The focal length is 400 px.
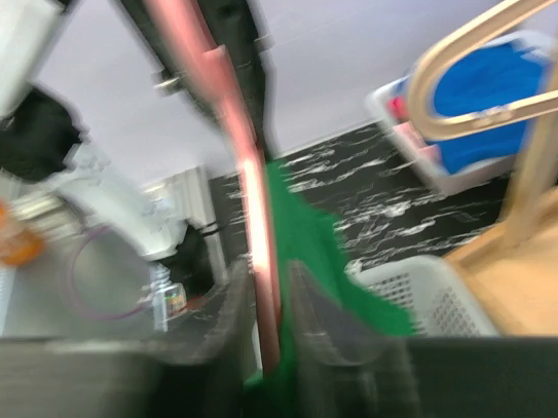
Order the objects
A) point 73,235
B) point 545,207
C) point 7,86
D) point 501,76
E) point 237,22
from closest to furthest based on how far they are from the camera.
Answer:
point 237,22
point 7,86
point 545,207
point 501,76
point 73,235

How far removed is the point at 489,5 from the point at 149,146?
2.487ft

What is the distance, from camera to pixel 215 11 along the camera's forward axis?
211mm

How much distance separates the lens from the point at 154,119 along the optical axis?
819mm

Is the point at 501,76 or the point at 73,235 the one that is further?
the point at 73,235

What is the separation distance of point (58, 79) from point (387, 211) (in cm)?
63.9

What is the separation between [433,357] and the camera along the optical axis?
0.107ft

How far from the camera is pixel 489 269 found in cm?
60.8

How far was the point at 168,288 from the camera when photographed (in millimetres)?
735

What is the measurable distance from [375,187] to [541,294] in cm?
31.7

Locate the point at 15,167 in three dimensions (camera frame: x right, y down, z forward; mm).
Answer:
(-292, -46, 438)

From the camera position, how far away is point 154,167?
2.965 feet

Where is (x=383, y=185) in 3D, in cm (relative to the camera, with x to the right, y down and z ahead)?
(19.8, -4.5, 76.5)

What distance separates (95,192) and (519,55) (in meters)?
0.75

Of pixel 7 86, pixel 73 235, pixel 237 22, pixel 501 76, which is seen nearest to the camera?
pixel 237 22

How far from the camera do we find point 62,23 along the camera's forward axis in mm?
320

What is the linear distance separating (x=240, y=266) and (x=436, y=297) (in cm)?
47.9

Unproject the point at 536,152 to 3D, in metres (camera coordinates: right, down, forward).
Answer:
(0.288, -0.063, 0.449)

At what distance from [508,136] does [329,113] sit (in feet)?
1.27

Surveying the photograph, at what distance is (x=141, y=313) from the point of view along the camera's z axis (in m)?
0.72

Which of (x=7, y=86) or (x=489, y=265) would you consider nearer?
(x=7, y=86)

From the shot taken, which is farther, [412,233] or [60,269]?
[60,269]

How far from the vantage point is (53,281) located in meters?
0.82
